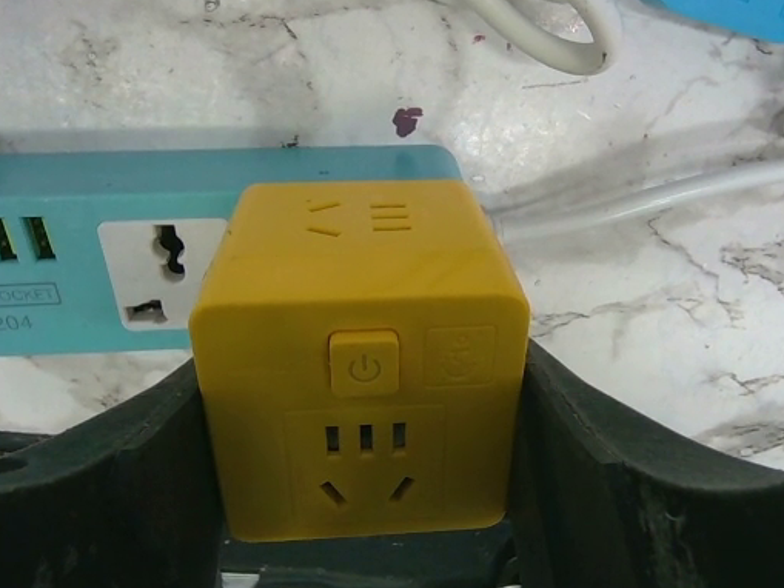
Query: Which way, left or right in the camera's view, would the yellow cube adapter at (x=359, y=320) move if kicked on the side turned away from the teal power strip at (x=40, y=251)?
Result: left
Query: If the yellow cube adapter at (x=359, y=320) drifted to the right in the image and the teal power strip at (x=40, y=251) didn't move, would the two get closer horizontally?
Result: no
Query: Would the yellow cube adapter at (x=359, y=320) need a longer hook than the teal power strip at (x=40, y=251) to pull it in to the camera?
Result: no
